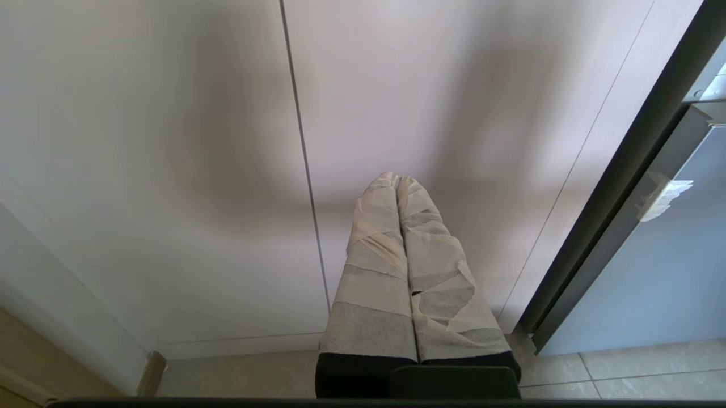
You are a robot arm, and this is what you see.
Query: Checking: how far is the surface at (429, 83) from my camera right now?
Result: 510 millimeters
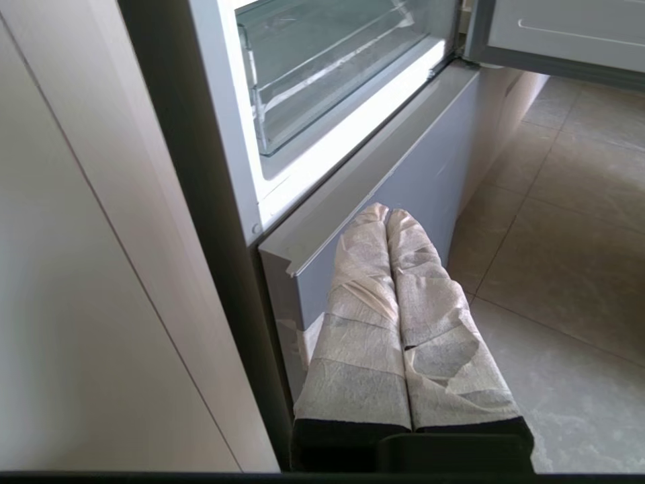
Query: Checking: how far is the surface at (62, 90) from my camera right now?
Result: 271 millimeters
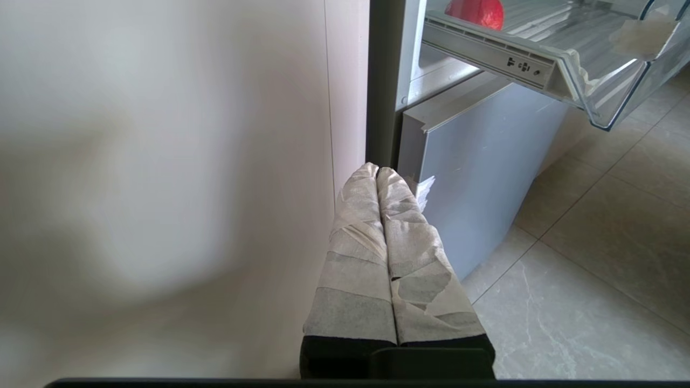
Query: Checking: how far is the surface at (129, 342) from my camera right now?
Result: 456 millimeters
